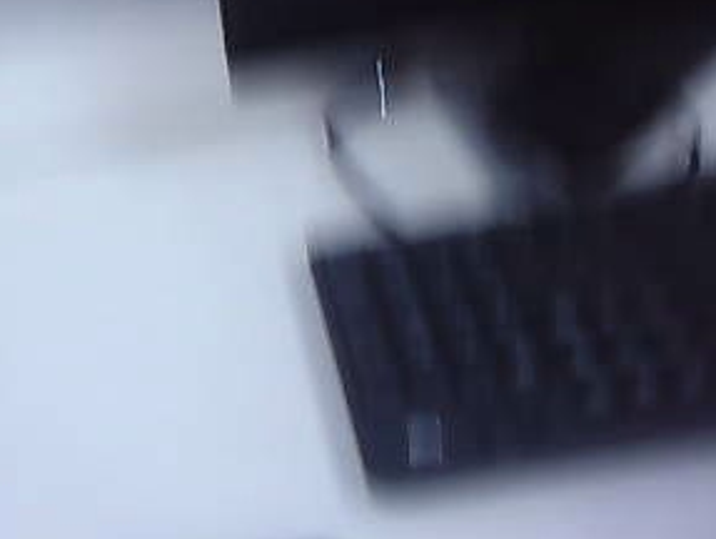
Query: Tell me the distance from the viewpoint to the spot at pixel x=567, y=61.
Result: 598 mm
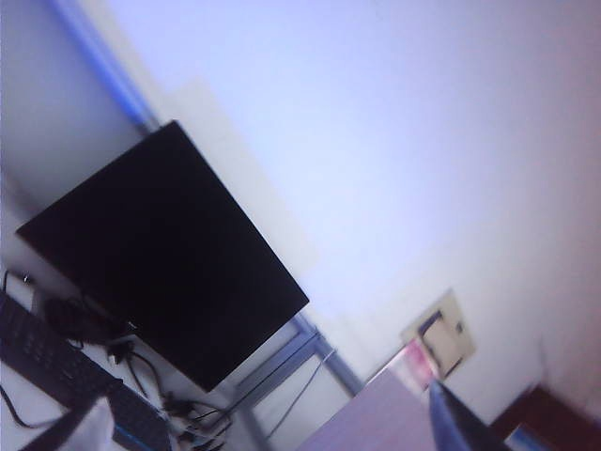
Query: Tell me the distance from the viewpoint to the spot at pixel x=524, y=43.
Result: 1273 mm
